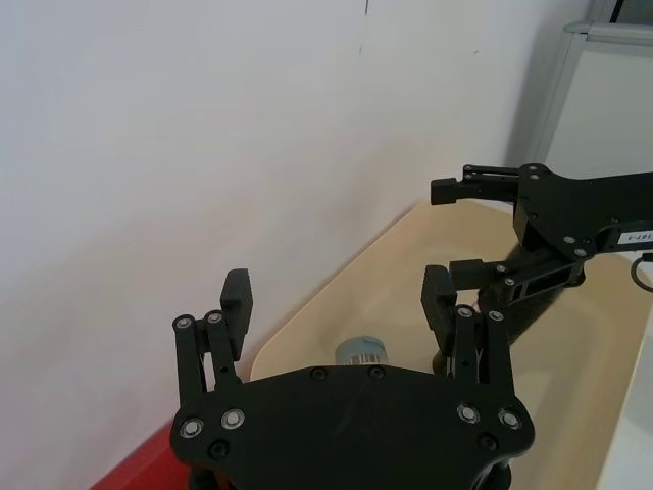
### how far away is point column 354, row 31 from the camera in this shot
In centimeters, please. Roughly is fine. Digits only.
30

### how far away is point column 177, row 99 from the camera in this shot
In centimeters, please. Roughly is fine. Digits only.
21

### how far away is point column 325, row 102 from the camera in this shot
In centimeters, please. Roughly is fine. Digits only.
31

